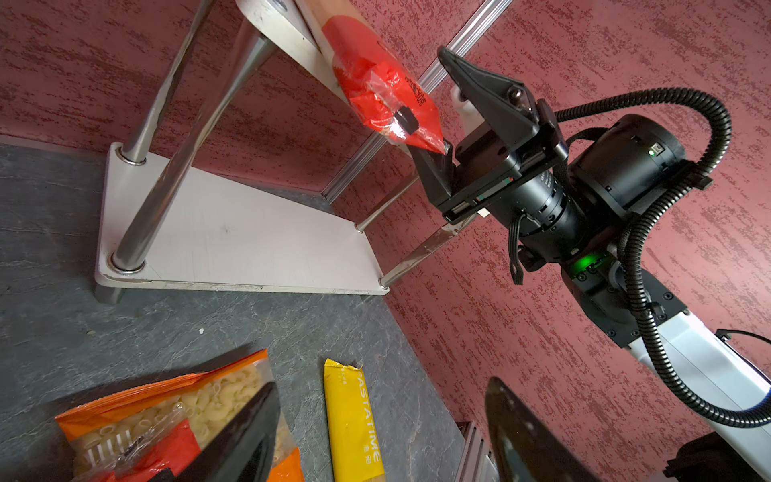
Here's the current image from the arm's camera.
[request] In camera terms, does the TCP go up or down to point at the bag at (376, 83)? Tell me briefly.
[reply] Up.
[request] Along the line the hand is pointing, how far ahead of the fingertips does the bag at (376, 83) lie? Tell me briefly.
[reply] Around 0.115 m to go.
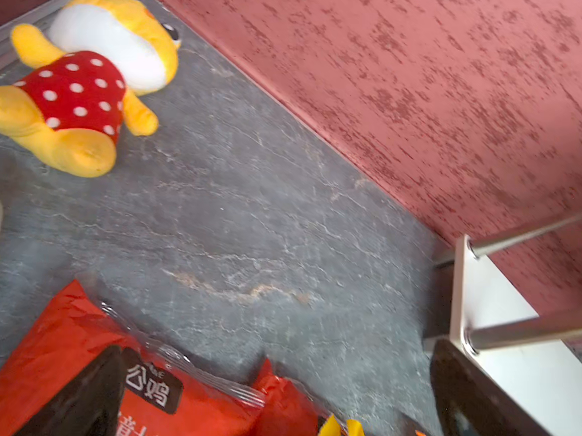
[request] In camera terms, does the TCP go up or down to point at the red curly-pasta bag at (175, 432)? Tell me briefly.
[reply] Down.
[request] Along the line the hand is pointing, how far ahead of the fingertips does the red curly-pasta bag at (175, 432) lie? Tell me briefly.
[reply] Around 0.063 m to go.
